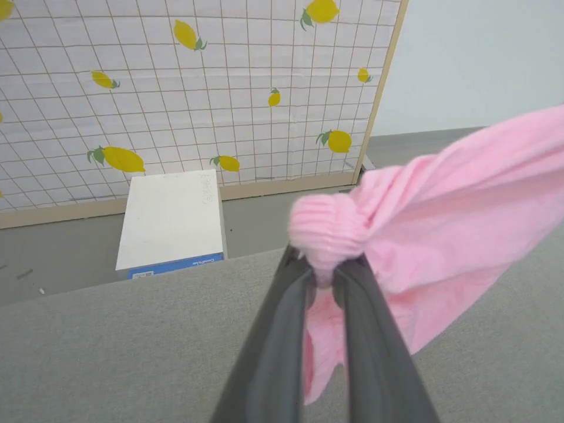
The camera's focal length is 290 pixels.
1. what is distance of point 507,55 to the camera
around 94.8 centimeters
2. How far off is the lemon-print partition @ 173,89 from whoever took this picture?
around 65.4 centimeters
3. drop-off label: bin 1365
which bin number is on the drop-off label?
bin 1365
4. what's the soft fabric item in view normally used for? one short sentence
A cloth like that is normally used for wiping or drying things.
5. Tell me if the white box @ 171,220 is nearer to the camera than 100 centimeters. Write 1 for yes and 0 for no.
1
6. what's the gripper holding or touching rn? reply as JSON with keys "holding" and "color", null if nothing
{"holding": "cloth", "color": "pink"}
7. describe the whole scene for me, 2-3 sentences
A dark two-fingered gripper reaches in from the bottom and pinches a pink cloth that stretches off to the right. Behind it on a grey surface is a white, box-like object with a blue strip along its front edge. At the back stands a white grid-patterned panel with yellow lemons on it.
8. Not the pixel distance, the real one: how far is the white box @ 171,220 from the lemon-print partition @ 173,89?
around 30.5 centimeters
